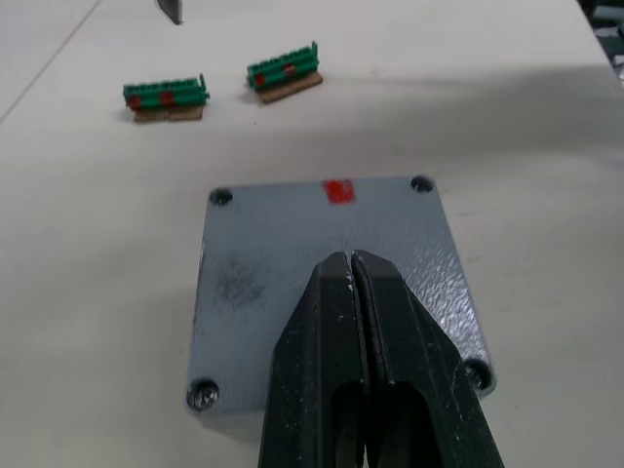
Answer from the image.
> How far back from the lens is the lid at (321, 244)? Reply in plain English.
Looks like 11.2 cm.
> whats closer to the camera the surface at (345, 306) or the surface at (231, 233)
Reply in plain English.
the surface at (345, 306)
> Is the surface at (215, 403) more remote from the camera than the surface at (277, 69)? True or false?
False.
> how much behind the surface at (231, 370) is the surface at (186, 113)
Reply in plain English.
It's 13.3 cm deeper.
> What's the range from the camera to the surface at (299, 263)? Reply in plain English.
About 10.8 cm from the camera.
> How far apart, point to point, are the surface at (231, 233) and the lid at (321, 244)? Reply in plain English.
Roughly 2.7 cm in a straight line.
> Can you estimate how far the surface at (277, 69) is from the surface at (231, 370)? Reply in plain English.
approx 18.8 cm
